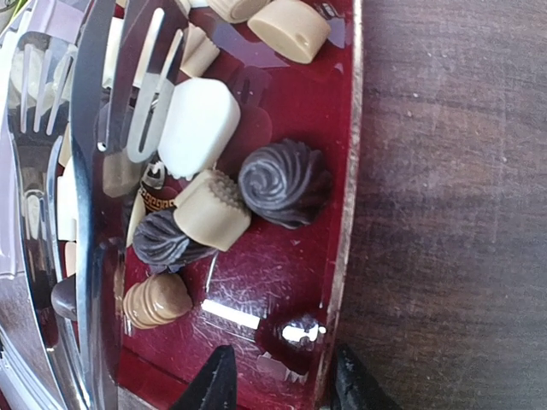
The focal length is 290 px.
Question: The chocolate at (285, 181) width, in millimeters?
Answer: approx. 27 millimeters

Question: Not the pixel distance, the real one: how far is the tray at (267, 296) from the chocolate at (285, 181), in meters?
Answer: approx. 0.046 meters

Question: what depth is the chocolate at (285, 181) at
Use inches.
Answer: approx. 3.2 inches

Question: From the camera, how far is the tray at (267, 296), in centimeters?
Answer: approx. 10.3 centimeters

